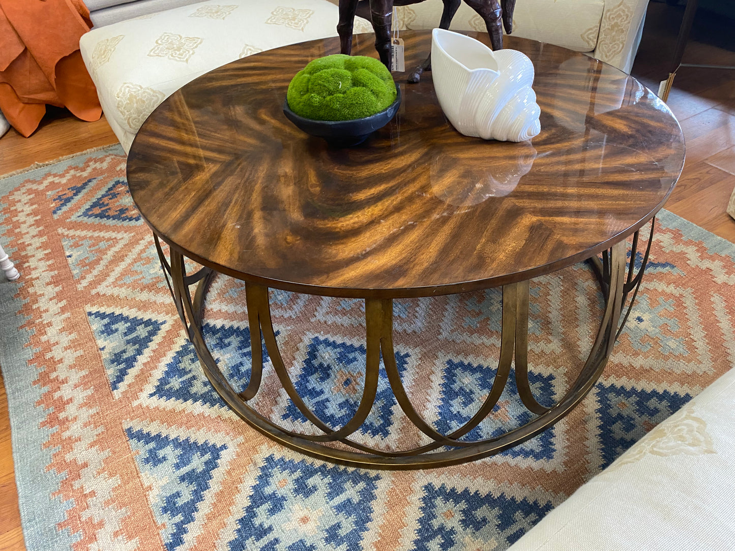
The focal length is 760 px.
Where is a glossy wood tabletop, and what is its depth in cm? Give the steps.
Location: (401, 181)
Edges: (132, 185), (679, 172)
Size in pixels = sqrt((679 - 132)^2 + (185 - 172)^2) = 547 px
Actual size ≈ 107.8 cm
Distance = focal length * actual size / size in pixels = 760 * 107.8 / 547 = 149.8 cm
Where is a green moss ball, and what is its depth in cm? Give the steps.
Location: (341, 88)
Edges: (287, 94), (394, 83)
Size in pixels = sqrt((394 - 287)^2 + (94 - 83)^2) = 108 px
Actual size ≈ 22.0 cm
Distance = focal length * actual size / size in pixels = 760 * 22.0 / 108 = 154.8 cm
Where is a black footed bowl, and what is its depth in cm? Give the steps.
Location: (345, 127)
Edges: (289, 120), (394, 114)
Size in pixels = sqrt((394 - 289)^2 + (120 - 114)^2) = 105 px
Actual size ≈ 21.7 cm
Distance = focal length * actual size / size in pixels = 760 * 21.7 / 105 = 157.1 cm
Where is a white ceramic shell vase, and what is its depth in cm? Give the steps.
Location: (484, 87)
Edges: (431, 39), (536, 134)
Size in pixels = sqrt((536 - 431)^2 + (134 - 39)^2) = 142 px
Actual size ≈ 28.9 cm
Distance = focal length * actual size / size in pixels = 760 * 28.9 / 142 = 154.7 cm
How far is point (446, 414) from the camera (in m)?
1.724
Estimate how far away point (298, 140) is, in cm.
166.4
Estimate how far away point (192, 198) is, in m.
1.498
